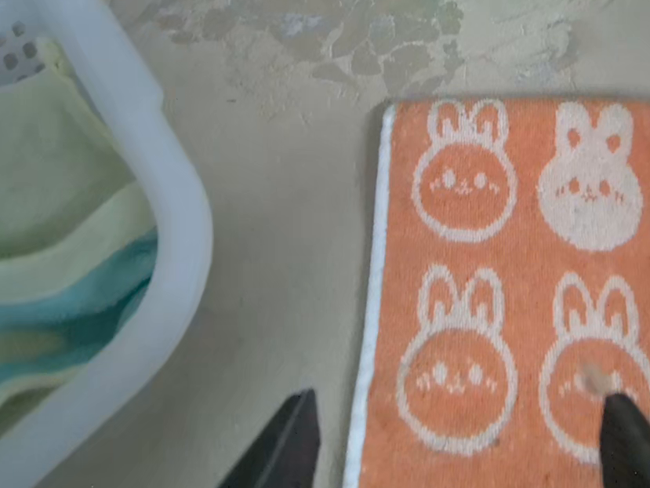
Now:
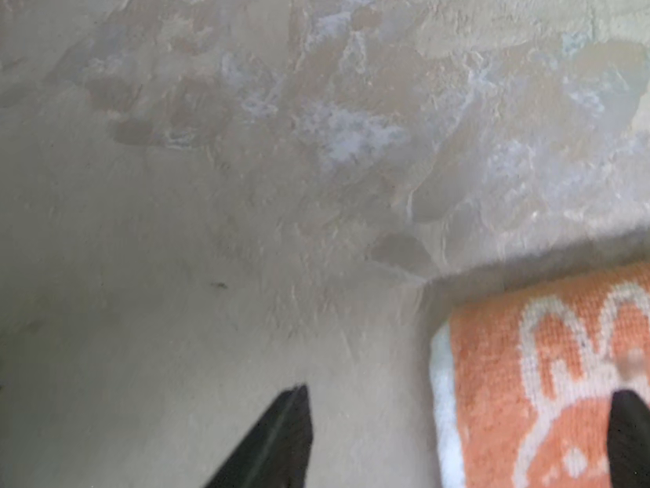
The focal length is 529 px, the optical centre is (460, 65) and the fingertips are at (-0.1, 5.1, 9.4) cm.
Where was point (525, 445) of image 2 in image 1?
[423, 158]
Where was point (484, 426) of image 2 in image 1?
[404, 143]
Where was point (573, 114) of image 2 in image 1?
out of view
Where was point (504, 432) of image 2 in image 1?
[413, 149]
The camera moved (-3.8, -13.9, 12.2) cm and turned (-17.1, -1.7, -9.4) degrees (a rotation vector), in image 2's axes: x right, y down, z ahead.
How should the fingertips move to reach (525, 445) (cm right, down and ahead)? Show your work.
In image 1: (423, 158)
Lens distortion: small
Without the rotation = (423, 158) rotated by (17.1, 1.7, 9.4) degrees = (437, -6)
Shift in y = -6 - 445 = -451 px
Pixels from centre = -6 - 65 = -71 px
Depth = (focal length * move down - pixels from centre * move ahead) / shift = (529 * (-13.9) - (-71) * 12.2) / (-451) = (-7353.1 - (-866.2)) / (-451) = -6486.9 / (-451) = 14.4 cm
Right of the camera ~ 1.8 cm
Down from the camera ~ 9.7 cm
From the fingertips = (right, down, depth) - fingertips = (1.8, 9.7, 14.4) - (-0.1, 5.1, 9.4) = (1.9, 4.6, 5.0) cm
Between the fingers? no
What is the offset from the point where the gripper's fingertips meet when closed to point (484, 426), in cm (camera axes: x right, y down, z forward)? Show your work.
In image 1: (404, 143)
Lens distortion: small
Without the rotation = (404, 143) rotated by (17.1, 1.7, 9.4) degrees = (421, -24)
Shift in y = -24 - 426 = -450 px
Pixels from centre = -24 - 65 = -89 px
Depth = (focal length * move down - pixels from centre * move ahead) / shift = (529 * (-13.9) - (-89) * 12.2) / (-450) = (-7353.1 - (-1085.8)) / (-450) = -6267.3 / (-450) = 13.9 cm
Right of the camera ~ 0.7 cm
Down from the camera ~ 8.9 cm
From the fingertips = (right, down, depth) - fingertips = (0.7, 8.9, 13.9) - (-0.1, 5.1, 9.4) = (0.8, 3.8, 4.5) cm
Between the fingers? no
